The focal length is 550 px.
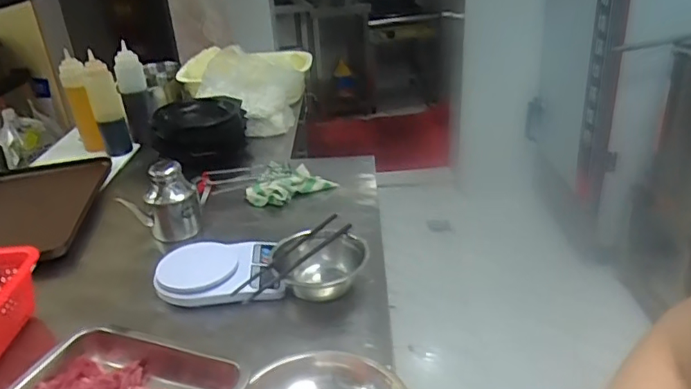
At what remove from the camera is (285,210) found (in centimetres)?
107.2

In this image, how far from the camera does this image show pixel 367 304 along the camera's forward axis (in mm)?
806

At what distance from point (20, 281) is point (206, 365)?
33.6 centimetres

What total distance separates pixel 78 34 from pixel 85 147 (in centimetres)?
142.2

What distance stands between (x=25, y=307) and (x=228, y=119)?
0.575 metres

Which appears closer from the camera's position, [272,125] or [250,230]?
[250,230]

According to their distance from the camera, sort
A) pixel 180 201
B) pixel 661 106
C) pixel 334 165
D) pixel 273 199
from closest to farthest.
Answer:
pixel 180 201 < pixel 273 199 < pixel 334 165 < pixel 661 106

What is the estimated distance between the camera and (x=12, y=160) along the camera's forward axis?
228.8 centimetres

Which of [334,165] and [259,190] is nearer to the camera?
[259,190]

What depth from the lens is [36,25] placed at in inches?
96.10

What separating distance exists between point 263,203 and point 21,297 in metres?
0.443

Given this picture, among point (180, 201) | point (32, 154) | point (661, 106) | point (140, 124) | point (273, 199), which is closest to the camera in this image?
point (180, 201)

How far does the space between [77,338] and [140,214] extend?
0.968 feet

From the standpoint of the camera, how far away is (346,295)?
0.834m

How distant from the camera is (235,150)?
1291 mm

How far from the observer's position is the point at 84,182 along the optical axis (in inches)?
48.30

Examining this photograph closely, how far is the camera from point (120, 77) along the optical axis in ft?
4.528

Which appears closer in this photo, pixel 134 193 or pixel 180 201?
pixel 180 201

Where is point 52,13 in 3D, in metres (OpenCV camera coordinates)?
(-1.315, -0.812, 2.477)

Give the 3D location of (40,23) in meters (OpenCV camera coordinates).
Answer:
(-1.371, -0.770, 2.482)

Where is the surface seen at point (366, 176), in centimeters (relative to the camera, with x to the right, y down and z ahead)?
(4.9, -4.3, 128.7)

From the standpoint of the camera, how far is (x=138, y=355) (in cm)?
70.5

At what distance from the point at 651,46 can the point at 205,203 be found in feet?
4.285
